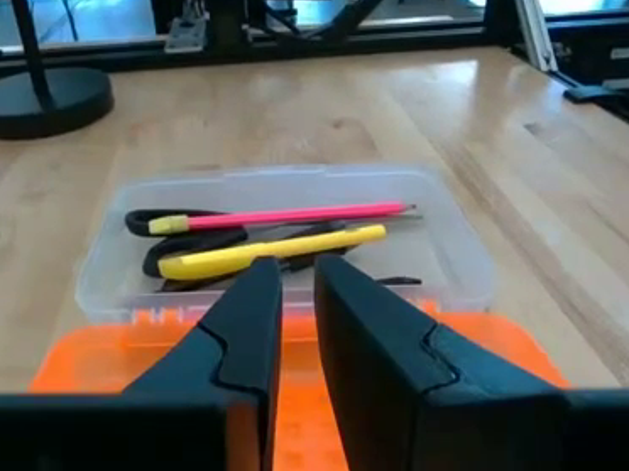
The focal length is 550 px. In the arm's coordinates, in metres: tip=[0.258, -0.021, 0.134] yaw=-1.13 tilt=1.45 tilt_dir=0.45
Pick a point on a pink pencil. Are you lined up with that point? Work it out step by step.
Pink pencil: at (291, 218)
Spot straight below the gripper: below the image
Error right in the image ≈ 0.015 m
Error up in the image ≈ 0.227 m
Image right, in the arm's axes = (cos(yaw), sin(yaw)) = (cos(-1.13), sin(-1.13)) = (0.427, -0.904)
Image up, in the arm's axes = (-sin(yaw), cos(yaw)) = (0.904, 0.427)
Move = error right × image right + error up × image up = 0.015 × (0.427, -0.904) + 0.227 × (0.904, 0.427) = (0.212, 0.083) m
Target = tip + move = (0.258, -0.021) + (0.212, 0.083) = (0.470, 0.062) m
Distance to move = √(0.212² + 0.083²) = 0.228 m
Lined up (within 0.02 m)? 0.228 ≥ 0.02, so no
